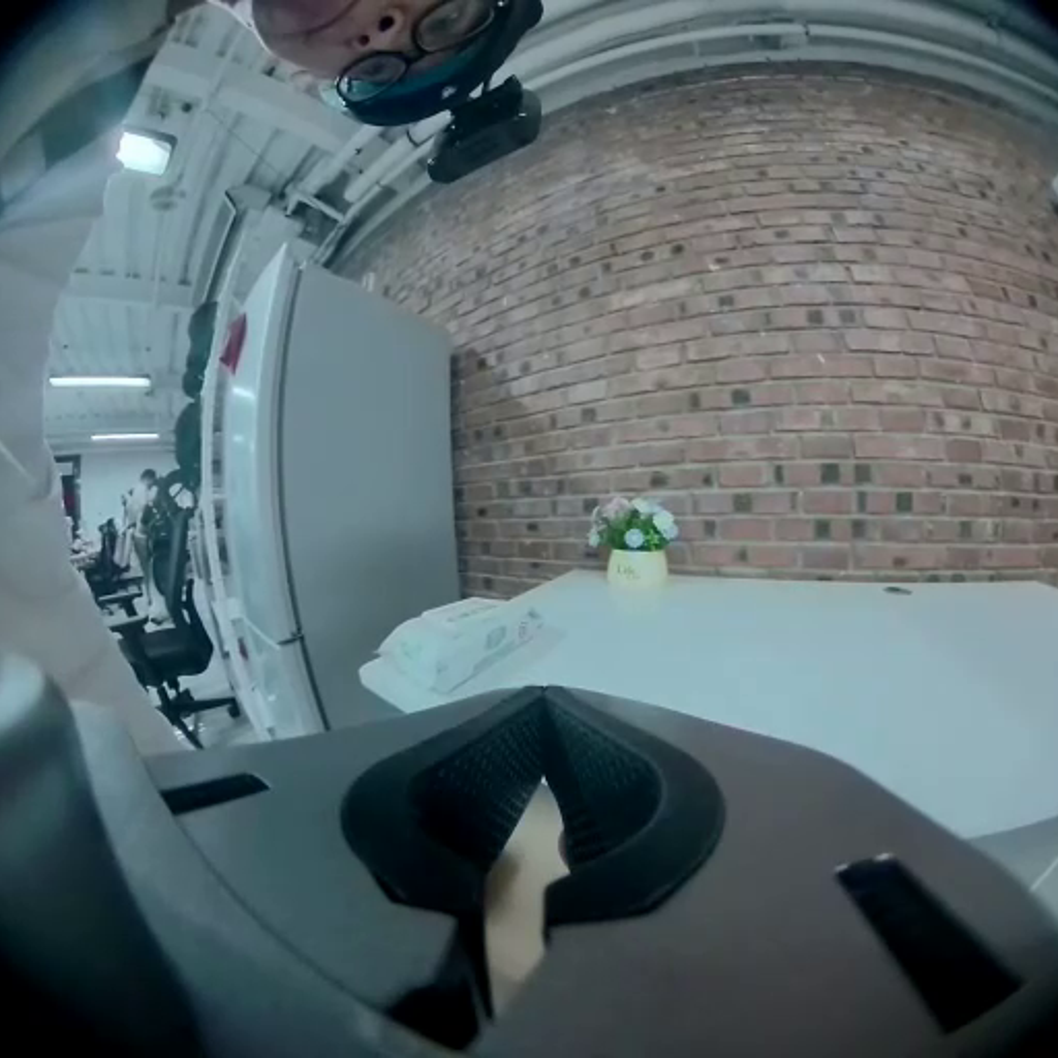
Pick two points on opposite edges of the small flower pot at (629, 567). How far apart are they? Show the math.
Real span: about 11.5 cm
Opposite edges: (608, 569), (666, 569)
Span in the image = 666 - 608 = 58 px
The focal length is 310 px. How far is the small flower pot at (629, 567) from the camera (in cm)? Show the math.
Depth = focal length * real span / span in the image = 310 * 11.5 / 58 = 61.5 cm
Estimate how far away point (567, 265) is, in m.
0.702
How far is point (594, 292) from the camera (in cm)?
68.6
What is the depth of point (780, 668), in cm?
27.8
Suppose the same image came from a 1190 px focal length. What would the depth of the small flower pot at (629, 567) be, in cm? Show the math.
Depth = focal length * real span / span in the image = 1190 * 11.5 / 58 = 235.9 cm
